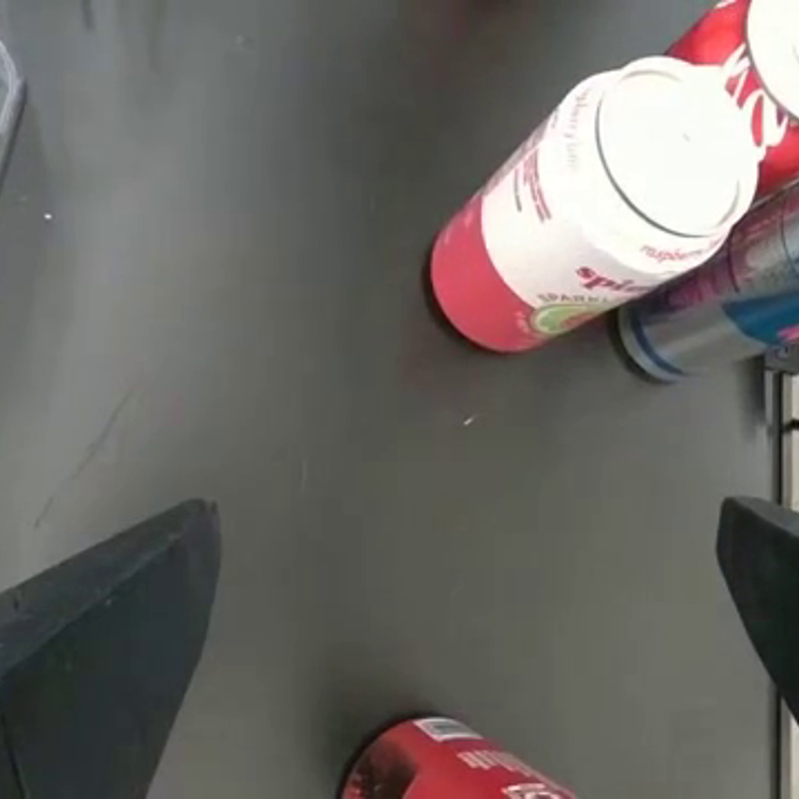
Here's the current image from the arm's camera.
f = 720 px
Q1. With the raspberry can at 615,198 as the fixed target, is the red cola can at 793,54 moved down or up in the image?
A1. down

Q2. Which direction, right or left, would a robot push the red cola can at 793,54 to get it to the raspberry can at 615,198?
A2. left

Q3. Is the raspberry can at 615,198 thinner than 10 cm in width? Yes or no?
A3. yes

